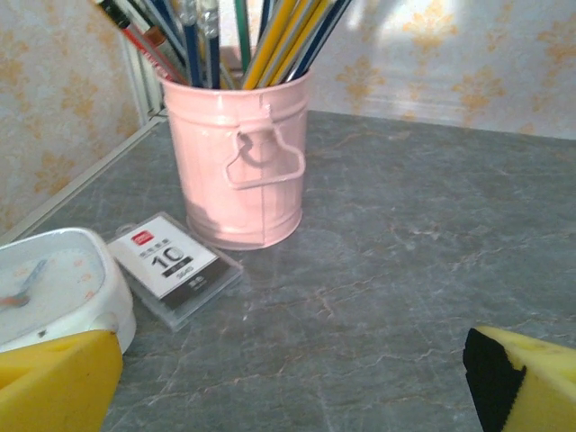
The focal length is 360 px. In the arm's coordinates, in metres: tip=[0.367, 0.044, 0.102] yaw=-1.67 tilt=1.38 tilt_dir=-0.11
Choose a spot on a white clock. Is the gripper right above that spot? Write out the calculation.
White clock: at (49, 288)
Where the gripper would land: below the image
Gap right in the image: about -0.119 m
Gap up in the image: about 0.068 m
Image right, in the arm's axes = (cos(yaw), sin(yaw)) = (cos(-1.67), sin(-1.67)) = (-0.099, -0.995)
Image up, in the arm's axes = (-sin(yaw), cos(yaw)) = (0.995, -0.099)
Move = gap right * image right + gap up * image up = -0.119 * (-0.099, -0.995) + 0.068 * (0.995, -0.099) = (0.079, 0.112) m
New position = tip + move = (0.367, 0.044) + (0.079, 0.112) = (0.446, 0.156) m
Length of the move = sqrt(0.079^2 + 0.112^2) = 0.137 m
Lined up (within 0.02 m)? 0.137 >= 0.02, so no
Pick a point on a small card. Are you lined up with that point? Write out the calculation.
Small card: at (172, 265)
Where the gripper would land: below the image
Gap right in the image: about -0.070 m
Gap up in the image: about 0.108 m
Image right, in the arm's axes = (cos(yaw), sin(yaw)) = (cos(-1.67), sin(-1.67)) = (-0.099, -0.995)
Image up, in the arm's axes = (-sin(yaw), cos(yaw)) = (0.995, -0.099)
Move = gap right * image right + gap up * image up = -0.070 * (-0.099, -0.995) + 0.108 * (0.995, -0.099) = (0.114, 0.059) m
New position = tip + move = (0.367, 0.044) + (0.114, 0.059) = (0.481, 0.103) m
Length of the move = sqrt(0.114^2 + 0.059^2) = 0.128 m
Lined up (within 0.02 m)? 0.128 >= 0.02, so no
